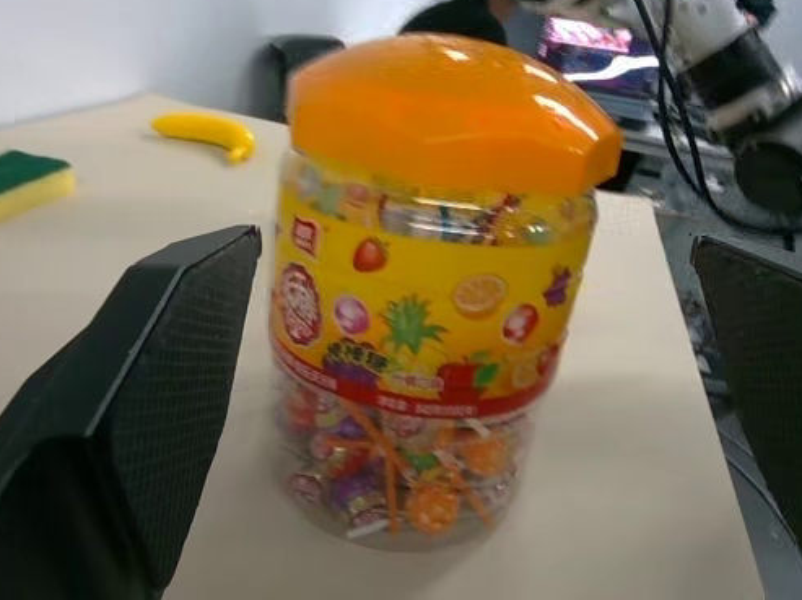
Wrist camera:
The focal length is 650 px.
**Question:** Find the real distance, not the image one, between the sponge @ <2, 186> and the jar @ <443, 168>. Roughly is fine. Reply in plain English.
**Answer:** The segment joining the sponge @ <2, 186> and the jar @ <443, 168> has a length of 45 cm.

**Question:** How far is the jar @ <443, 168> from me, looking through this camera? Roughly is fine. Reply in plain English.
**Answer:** The z-distance from the camera to the jar @ <443, 168> is 21 cm.

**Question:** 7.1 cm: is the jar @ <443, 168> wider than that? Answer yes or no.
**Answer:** yes

